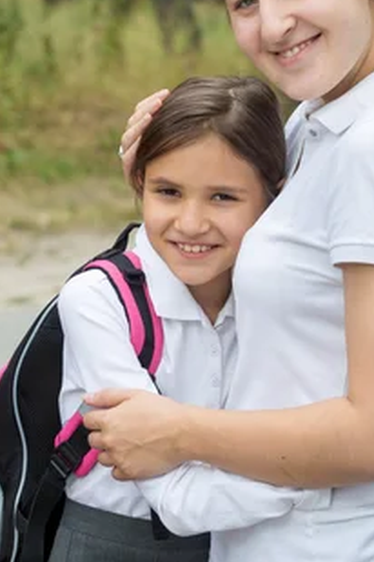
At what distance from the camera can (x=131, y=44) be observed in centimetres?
1511

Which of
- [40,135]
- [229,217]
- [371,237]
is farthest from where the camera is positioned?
[40,135]

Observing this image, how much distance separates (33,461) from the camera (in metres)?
2.35

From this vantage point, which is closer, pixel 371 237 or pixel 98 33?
pixel 371 237

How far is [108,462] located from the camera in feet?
6.81

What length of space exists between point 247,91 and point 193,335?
1.08 ft

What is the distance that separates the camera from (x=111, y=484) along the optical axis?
2310 millimetres

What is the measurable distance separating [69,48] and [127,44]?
1.70ft

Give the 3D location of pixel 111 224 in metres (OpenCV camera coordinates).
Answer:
(-0.50, -0.37, 11.28)

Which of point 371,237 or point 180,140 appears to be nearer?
point 371,237

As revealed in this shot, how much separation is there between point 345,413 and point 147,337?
1.35 ft

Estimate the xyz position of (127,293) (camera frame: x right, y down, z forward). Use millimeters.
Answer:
(-78, 17, 2241)

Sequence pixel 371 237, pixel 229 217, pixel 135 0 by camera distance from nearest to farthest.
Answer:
1. pixel 371 237
2. pixel 229 217
3. pixel 135 0

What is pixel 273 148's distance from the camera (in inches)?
87.2

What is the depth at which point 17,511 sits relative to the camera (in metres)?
2.36

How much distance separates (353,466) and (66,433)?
0.49m

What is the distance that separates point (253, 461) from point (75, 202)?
397 inches

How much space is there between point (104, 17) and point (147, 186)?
46.1 ft

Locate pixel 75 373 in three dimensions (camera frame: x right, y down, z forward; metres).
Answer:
(-0.15, 0.12, 2.28)

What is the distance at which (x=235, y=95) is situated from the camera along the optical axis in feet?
7.28

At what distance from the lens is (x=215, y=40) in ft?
52.9

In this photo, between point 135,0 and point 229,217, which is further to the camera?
point 135,0

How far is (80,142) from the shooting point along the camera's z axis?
44.5 ft
